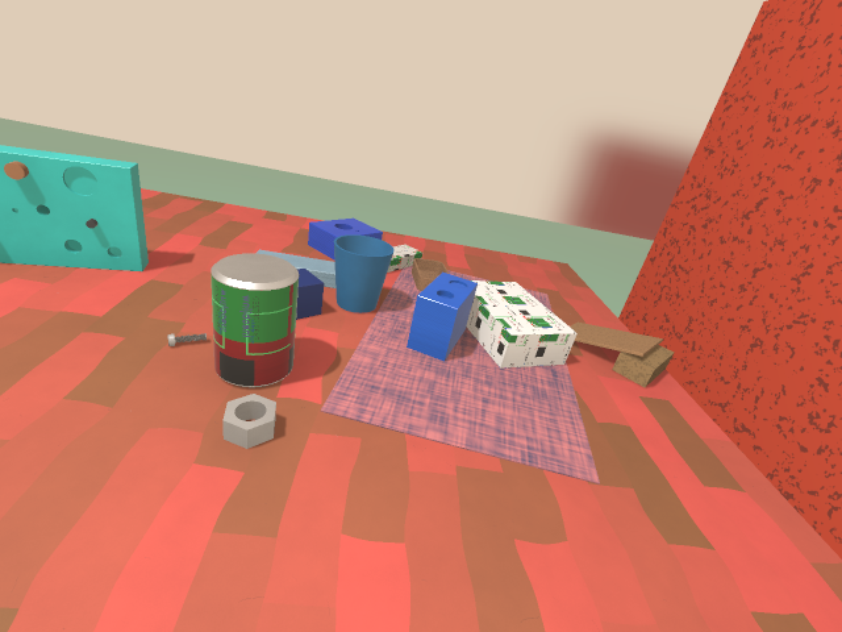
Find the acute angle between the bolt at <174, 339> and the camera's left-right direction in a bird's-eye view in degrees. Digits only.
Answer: 30
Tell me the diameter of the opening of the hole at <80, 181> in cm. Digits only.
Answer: 3
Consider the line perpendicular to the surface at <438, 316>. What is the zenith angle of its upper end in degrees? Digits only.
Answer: 90
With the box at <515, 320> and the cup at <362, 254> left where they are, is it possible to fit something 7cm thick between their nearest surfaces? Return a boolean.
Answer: true
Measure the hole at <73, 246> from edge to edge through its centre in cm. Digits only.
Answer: 2
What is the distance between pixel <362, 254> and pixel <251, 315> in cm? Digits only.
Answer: 25
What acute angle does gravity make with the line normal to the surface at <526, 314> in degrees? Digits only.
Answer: 0
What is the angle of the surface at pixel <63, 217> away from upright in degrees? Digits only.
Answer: 0
